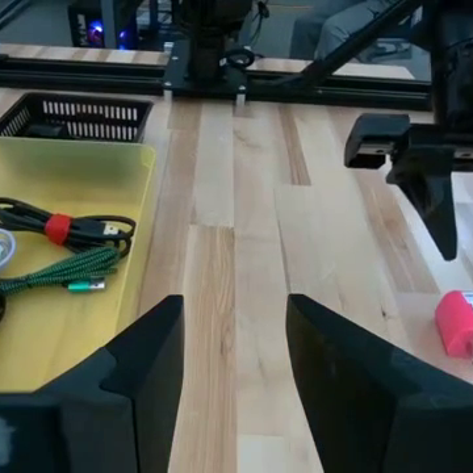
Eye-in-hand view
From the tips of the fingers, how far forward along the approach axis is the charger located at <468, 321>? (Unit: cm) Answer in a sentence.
The approach-axis offset between the TCP and the charger located at <468, 321> is 16.7 cm.
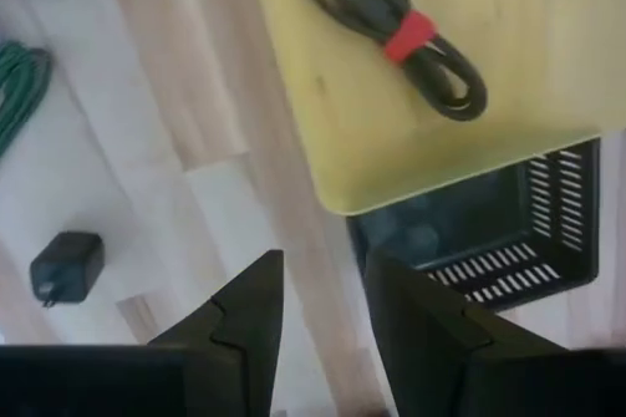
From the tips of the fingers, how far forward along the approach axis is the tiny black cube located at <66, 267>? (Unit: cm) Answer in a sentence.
The approach-axis offset between the TCP and the tiny black cube located at <66, 267> is 11.6 cm.
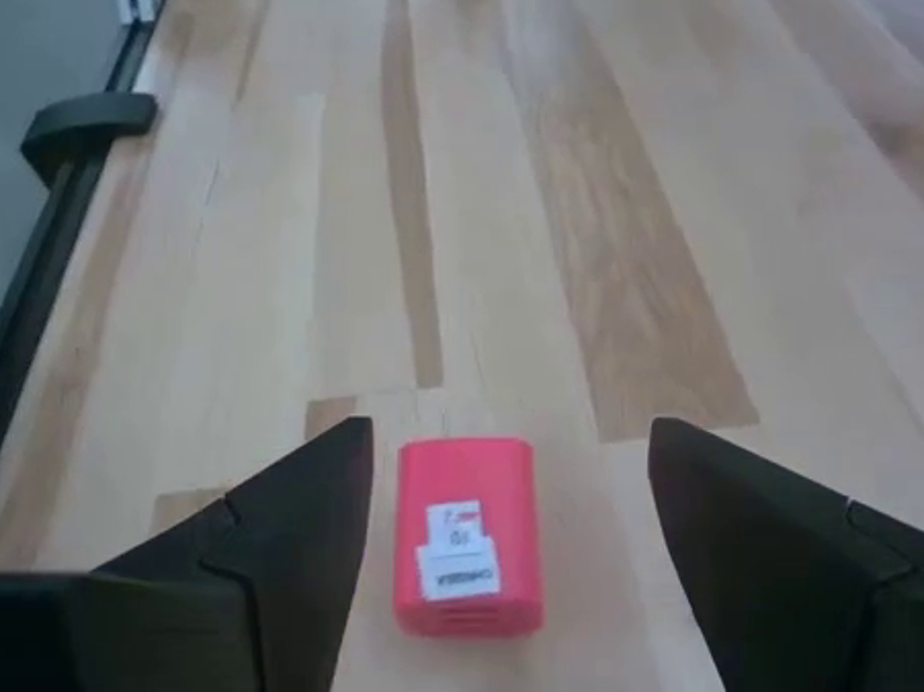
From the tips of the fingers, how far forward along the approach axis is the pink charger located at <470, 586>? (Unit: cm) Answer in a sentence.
The approach-axis offset between the TCP and the pink charger located at <470, 586> is 1.5 cm.
